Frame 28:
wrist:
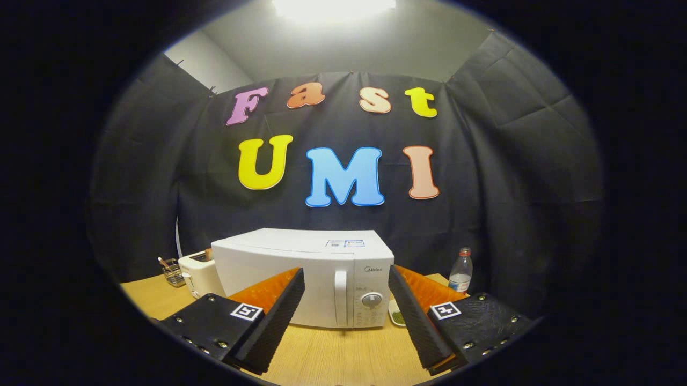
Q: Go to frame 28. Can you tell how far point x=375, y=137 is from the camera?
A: Approximately 76.7 cm.
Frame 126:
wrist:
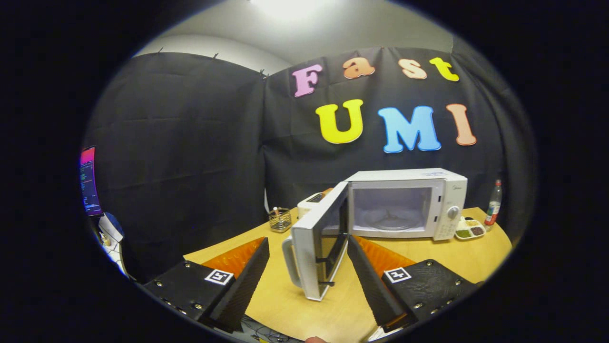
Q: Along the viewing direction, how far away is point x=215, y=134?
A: Approximately 76.6 cm.
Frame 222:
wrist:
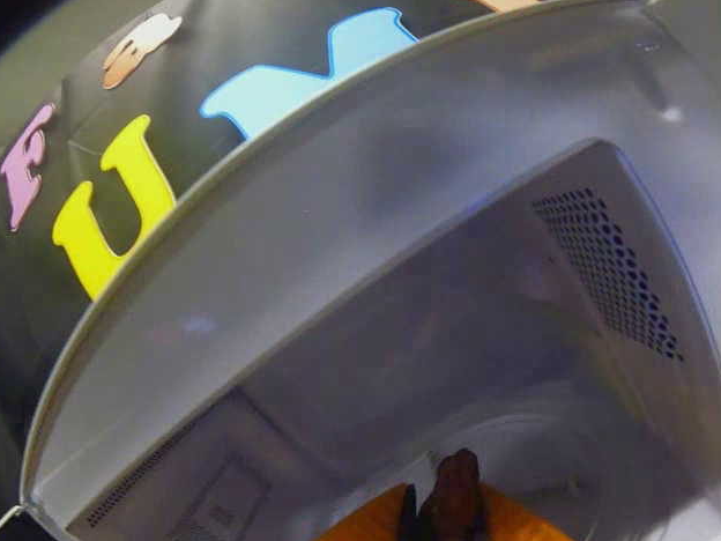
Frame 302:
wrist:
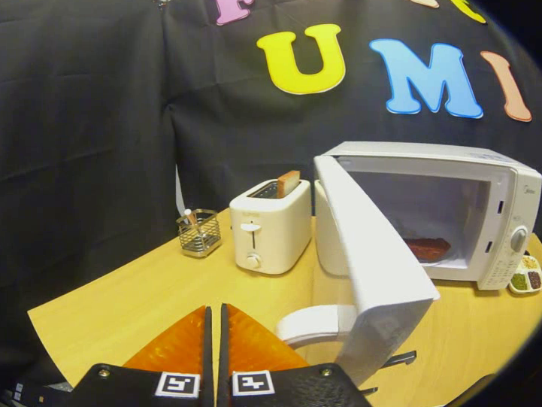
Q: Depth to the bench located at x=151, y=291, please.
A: Approximately 42.1 cm.
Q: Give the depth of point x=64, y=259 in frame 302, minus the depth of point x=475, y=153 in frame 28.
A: -10.5 cm.
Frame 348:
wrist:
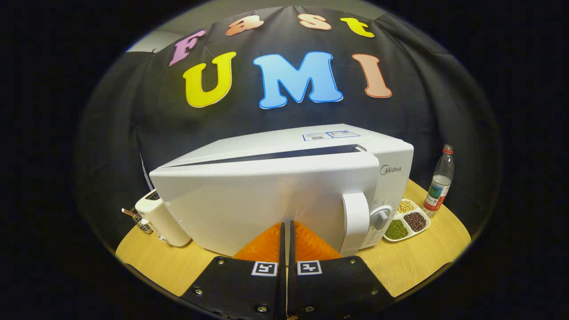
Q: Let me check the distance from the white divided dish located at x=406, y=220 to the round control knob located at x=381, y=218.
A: Approximately 20.3 cm.
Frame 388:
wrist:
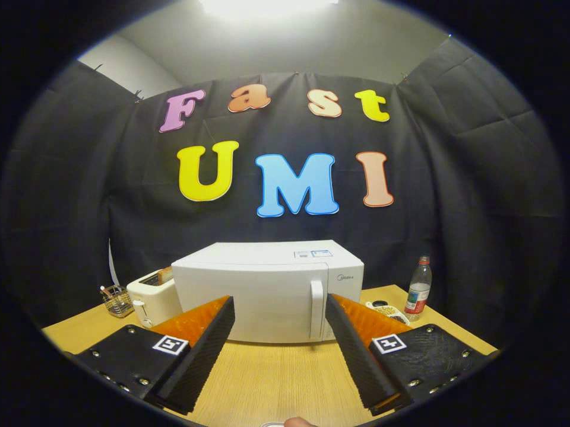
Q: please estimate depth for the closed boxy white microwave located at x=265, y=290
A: Approximately 31.9 cm.
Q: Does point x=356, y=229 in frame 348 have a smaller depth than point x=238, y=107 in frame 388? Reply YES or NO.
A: YES.
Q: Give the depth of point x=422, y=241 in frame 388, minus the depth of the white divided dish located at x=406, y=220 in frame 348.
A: 47.9 cm.
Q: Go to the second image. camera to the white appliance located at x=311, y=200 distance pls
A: Approximately 58.7 cm.
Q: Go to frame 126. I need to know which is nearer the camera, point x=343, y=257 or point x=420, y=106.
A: Point x=343, y=257.
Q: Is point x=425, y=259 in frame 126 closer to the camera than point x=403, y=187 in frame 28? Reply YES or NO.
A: YES.
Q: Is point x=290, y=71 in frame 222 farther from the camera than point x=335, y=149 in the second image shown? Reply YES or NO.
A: NO.
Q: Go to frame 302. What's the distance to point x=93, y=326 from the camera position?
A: Approximately 29.3 cm.
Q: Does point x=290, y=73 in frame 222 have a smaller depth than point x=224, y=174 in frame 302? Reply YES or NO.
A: YES.
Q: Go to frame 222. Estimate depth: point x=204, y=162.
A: Approximately 50.6 cm.
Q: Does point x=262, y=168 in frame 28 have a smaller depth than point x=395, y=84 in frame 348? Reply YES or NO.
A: NO.
